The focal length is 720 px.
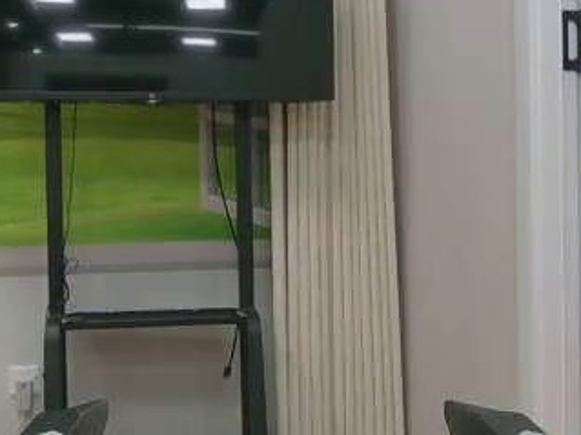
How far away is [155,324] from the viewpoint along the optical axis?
1.770m

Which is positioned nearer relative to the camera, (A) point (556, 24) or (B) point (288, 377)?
(A) point (556, 24)

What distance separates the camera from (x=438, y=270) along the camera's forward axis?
193.0 centimetres

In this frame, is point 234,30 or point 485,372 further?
point 234,30

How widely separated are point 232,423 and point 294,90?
3.292 feet

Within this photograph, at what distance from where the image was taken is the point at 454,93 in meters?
1.843

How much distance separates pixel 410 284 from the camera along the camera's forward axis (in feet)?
6.836

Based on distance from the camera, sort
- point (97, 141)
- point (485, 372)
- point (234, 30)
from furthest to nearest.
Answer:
point (97, 141) → point (234, 30) → point (485, 372)

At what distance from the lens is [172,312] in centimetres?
199.0

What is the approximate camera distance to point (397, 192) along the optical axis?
2150 millimetres

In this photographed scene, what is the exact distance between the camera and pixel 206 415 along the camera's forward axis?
83.14 inches

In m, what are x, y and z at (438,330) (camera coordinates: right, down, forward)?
(0.393, 0.305, 1.932)

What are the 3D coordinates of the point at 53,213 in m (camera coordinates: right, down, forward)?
(-0.642, -0.010, 1.893)

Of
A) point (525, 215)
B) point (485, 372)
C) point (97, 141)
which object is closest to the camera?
point (525, 215)

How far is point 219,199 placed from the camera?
2.133 meters

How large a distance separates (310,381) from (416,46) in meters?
0.991

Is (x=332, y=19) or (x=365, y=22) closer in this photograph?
(x=332, y=19)

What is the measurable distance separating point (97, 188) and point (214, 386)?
0.685m

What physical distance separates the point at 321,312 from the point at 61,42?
39.99 inches

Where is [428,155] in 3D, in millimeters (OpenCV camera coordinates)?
(371, -166, 1970)

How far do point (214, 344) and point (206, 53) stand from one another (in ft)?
2.786

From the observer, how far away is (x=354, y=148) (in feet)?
6.849

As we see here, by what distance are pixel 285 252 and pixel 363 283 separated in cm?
24.8
